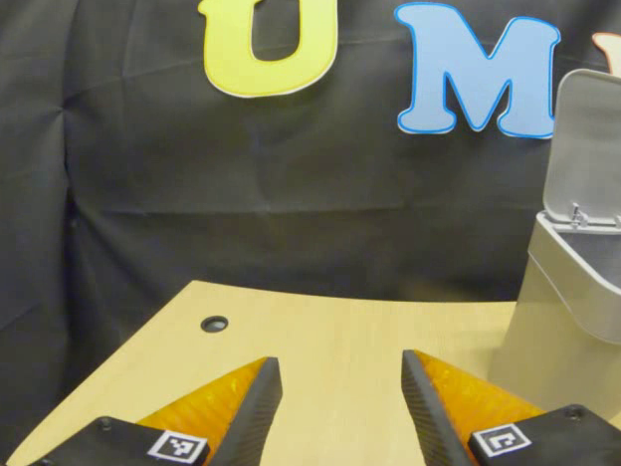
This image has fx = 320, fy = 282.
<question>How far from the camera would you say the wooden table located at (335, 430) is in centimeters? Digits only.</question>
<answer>33.9</answer>
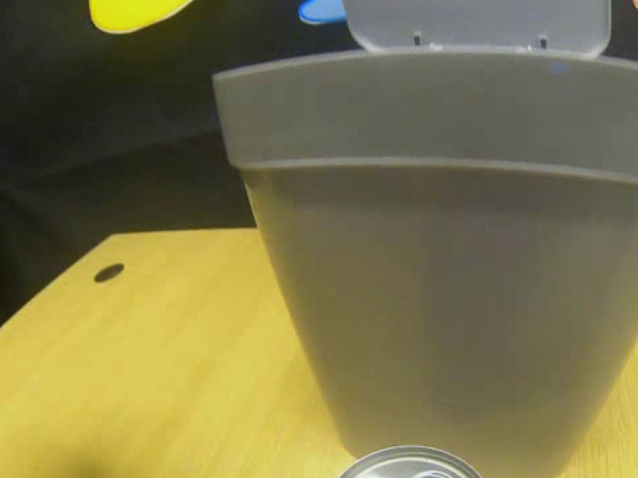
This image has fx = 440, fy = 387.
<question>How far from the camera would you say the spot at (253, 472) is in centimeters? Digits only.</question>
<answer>26.9</answer>
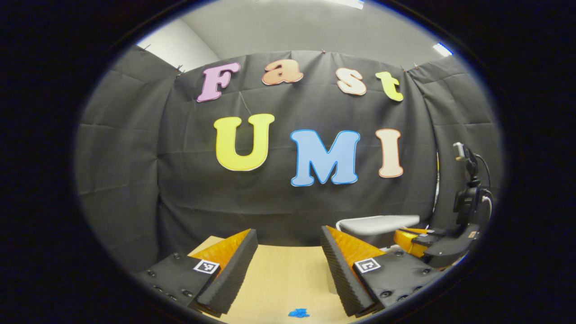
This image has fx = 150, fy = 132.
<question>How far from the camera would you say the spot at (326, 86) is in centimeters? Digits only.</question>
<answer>75.1</answer>
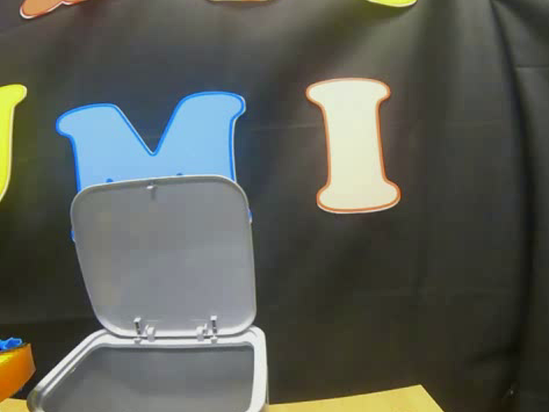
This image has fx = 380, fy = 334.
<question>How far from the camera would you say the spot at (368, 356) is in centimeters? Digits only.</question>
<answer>68.4</answer>
